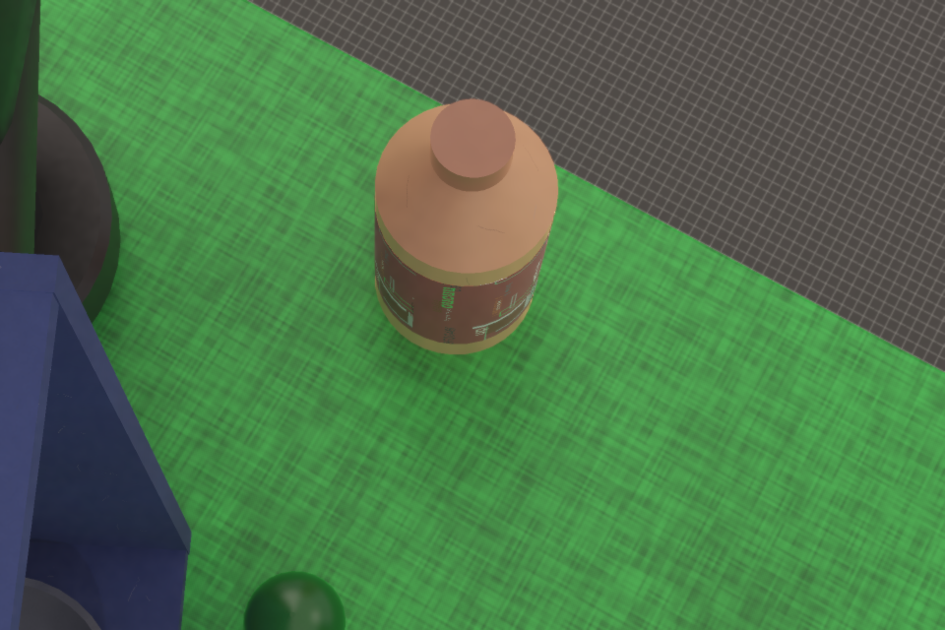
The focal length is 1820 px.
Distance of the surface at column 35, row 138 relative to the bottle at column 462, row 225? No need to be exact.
Measured in 3D, the distance from the bottle at column 462, row 225 to the surface at column 35, row 138 is 6 inches.
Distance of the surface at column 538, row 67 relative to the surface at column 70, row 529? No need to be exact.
Measured in 3D, the distance from the surface at column 70, row 529 to the surface at column 538, row 67 is 34 inches.
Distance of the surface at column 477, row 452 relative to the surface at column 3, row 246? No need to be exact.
Measured in 3D, the distance from the surface at column 3, row 246 to the surface at column 477, row 452 is 9 inches.
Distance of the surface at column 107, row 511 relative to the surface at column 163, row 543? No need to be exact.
Measured in 3D, the distance from the surface at column 163, row 543 to the surface at column 107, row 511 is 2 inches.
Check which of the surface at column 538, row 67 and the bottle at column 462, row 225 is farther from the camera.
Given the surface at column 538, row 67 and the bottle at column 462, row 225, the farther one from the lens is the surface at column 538, row 67.
